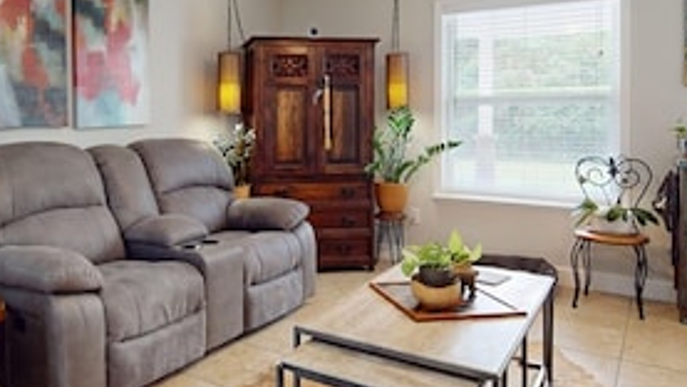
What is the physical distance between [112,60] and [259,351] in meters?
1.98

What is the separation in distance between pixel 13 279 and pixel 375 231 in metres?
2.97

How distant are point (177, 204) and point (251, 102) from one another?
1.24 m

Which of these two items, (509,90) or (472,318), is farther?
(509,90)

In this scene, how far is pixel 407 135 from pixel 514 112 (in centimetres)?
80

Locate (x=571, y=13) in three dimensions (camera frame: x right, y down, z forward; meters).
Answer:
(1.57, -1.30, 4.42)

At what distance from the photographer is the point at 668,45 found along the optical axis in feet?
13.7

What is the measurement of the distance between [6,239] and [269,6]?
132 inches

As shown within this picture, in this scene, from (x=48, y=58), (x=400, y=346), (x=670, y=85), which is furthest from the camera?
(x=670, y=85)

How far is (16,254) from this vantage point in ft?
7.78

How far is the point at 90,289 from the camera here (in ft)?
7.78

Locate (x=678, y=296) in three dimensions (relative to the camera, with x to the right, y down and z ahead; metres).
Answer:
(1.91, 0.56, 4.03)

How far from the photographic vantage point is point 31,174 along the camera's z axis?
278 cm

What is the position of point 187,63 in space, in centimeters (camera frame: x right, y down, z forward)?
(-121, -100, 433)

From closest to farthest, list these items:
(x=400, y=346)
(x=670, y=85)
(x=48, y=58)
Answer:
(x=400, y=346), (x=48, y=58), (x=670, y=85)

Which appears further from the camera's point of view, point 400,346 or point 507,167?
point 507,167

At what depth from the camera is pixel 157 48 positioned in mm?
4016

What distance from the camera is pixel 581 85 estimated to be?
4.47m

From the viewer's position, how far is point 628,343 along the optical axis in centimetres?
360

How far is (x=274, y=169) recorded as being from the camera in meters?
4.48

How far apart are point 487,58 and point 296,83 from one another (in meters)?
1.48

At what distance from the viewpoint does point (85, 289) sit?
2351 mm

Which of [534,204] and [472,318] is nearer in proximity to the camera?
[472,318]
